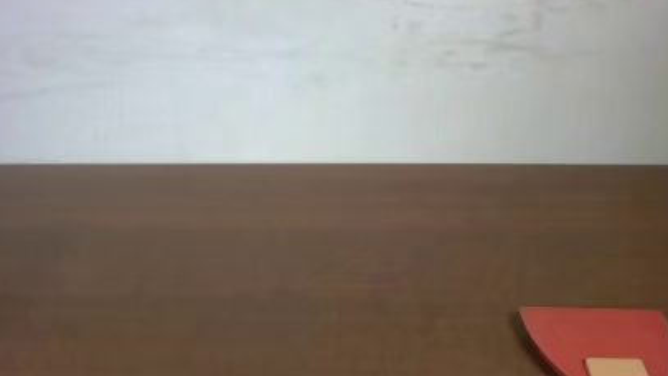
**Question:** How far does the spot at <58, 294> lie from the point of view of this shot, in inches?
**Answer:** 17.1 in.

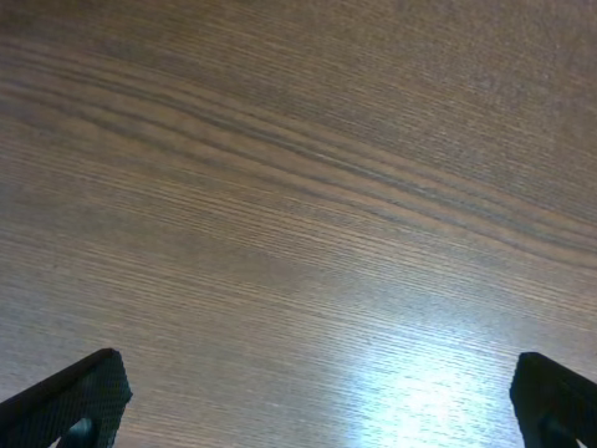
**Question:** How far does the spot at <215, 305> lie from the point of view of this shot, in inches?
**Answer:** 9.4 in.

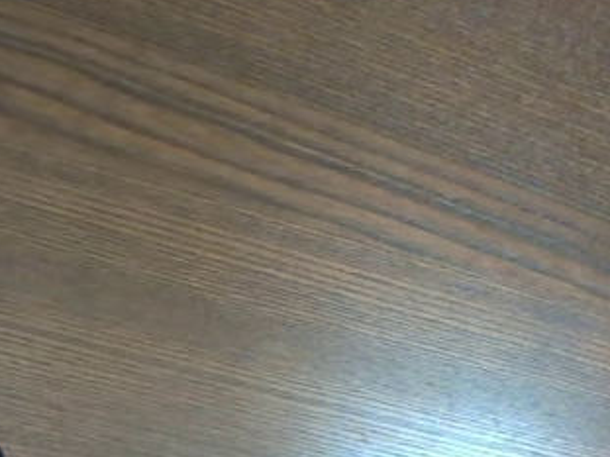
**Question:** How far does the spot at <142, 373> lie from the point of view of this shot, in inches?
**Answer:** 9.2 in.

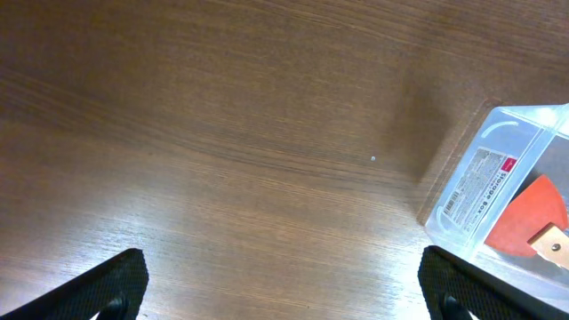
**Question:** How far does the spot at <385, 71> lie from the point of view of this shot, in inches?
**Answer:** 12.1 in.

